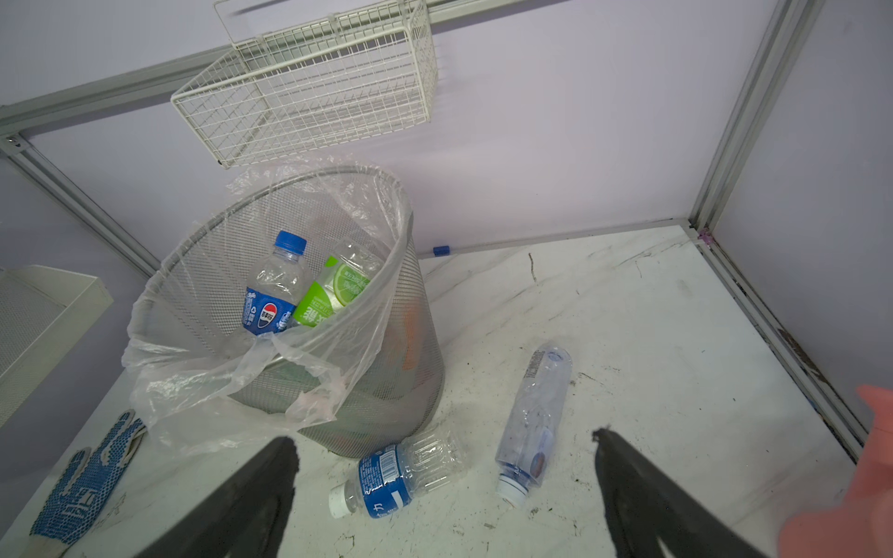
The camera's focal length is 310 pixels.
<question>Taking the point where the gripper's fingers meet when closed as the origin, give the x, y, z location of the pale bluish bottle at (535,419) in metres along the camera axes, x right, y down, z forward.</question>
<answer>[0.113, 0.117, 0.279]</answer>
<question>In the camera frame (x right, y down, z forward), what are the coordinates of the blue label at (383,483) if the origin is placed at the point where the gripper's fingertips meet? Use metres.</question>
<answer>[-0.064, 0.172, 0.254]</answer>
